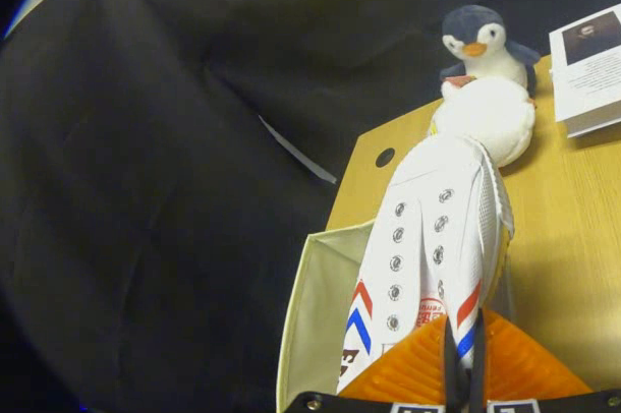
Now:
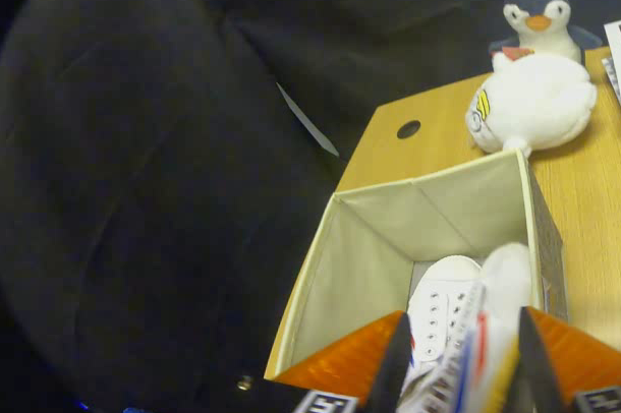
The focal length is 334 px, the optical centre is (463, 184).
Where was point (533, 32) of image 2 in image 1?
[473, 58]
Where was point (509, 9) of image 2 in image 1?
[447, 39]
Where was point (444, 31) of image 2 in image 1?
[404, 57]
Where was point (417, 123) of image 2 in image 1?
[392, 150]
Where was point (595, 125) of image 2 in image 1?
[540, 140]
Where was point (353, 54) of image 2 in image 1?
[327, 89]
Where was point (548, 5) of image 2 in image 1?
[480, 31]
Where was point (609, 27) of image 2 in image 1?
[553, 36]
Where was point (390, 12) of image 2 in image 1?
[351, 47]
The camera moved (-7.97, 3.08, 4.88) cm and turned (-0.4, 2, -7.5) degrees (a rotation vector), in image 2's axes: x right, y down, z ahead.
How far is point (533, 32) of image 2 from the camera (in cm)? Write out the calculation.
Same point in image 1: (473, 58)
Lens distortion: too large to triangulate
Depth: about 45.0 cm
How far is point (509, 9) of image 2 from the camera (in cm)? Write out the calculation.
Same point in image 1: (447, 39)
Lens distortion: too large to triangulate
Depth: about 43.8 cm
